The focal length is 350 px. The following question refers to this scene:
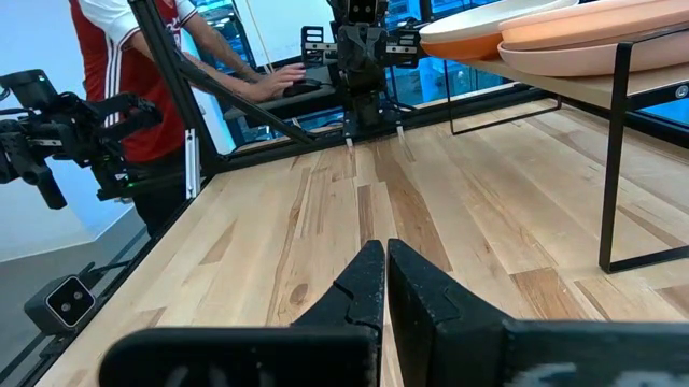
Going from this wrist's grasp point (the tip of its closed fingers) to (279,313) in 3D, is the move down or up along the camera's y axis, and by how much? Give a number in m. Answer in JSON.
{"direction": "down", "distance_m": 0.095}

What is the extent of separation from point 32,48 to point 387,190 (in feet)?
8.77

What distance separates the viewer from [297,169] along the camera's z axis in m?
0.68

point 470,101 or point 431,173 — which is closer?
point 431,173

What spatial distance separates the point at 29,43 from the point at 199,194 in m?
2.32

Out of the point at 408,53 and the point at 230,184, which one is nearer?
the point at 408,53

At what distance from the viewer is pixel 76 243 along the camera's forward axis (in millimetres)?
2674

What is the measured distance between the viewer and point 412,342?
74mm

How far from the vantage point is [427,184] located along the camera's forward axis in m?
0.50

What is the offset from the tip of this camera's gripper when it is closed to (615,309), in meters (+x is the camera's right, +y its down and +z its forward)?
(0.183, 0.065, 0.145)

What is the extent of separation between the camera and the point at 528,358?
0.117 feet

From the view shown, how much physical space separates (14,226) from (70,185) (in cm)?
50.9

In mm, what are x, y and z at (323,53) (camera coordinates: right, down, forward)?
(-43, -224, 550)

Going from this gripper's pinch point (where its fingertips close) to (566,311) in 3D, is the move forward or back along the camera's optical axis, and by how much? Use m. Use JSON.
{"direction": "forward", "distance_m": 0.154}

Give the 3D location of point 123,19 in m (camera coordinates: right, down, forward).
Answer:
(-0.501, -0.386, 0.760)

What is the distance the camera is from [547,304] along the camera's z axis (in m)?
0.27

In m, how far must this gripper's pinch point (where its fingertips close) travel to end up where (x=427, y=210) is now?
0.34

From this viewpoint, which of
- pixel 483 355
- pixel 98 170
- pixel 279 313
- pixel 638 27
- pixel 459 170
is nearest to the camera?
pixel 483 355

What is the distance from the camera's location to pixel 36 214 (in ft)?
8.30

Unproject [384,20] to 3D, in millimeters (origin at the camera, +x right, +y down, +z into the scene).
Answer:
(58, -299, 596)

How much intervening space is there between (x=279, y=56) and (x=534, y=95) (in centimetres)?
272.2

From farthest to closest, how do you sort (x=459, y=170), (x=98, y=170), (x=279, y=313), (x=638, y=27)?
(x=98, y=170) > (x=459, y=170) > (x=279, y=313) > (x=638, y=27)

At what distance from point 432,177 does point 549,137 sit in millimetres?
202

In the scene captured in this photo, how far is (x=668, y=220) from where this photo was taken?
32.1cm

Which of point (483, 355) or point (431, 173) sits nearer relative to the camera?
point (483, 355)

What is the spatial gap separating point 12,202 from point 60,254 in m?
0.48

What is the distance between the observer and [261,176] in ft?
2.28
